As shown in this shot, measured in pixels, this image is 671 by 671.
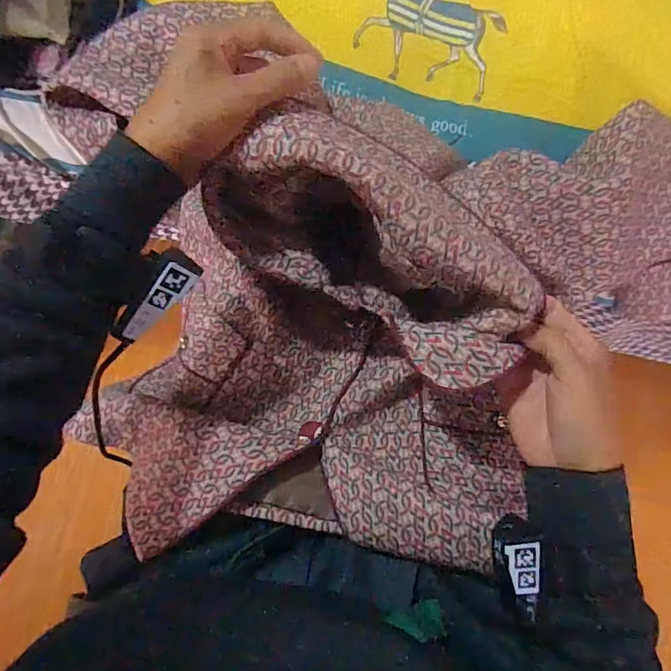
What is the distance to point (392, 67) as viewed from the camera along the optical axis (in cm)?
51.1

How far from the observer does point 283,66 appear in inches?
12.70

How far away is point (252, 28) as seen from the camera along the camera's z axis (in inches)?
12.80

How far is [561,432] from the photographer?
345 millimetres

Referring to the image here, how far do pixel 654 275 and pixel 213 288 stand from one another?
0.479 metres

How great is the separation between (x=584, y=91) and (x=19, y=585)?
70.5 cm

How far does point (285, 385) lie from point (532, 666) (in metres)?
0.288

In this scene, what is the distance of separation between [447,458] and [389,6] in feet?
1.550

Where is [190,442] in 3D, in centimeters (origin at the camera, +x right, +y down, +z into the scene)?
(-12.3, 9.1, 43.4)

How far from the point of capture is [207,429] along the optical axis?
43.3 cm

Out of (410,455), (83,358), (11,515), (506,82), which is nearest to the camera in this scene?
(11,515)

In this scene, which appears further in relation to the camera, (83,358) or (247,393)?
(247,393)

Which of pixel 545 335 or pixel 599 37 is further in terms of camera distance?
pixel 599 37

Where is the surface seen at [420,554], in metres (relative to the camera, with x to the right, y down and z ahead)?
(0.071, 0.178, 0.413)

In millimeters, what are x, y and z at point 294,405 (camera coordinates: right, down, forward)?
(-38, 66, 476)

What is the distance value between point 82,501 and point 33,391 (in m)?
0.193

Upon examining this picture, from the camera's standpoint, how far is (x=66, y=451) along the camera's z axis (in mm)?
465

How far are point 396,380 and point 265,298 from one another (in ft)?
0.466

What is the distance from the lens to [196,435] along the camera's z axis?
43.2 centimetres

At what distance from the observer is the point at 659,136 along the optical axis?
422 mm

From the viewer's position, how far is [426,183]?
0.359 meters

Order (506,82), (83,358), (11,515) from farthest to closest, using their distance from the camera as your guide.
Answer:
(506,82) → (83,358) → (11,515)
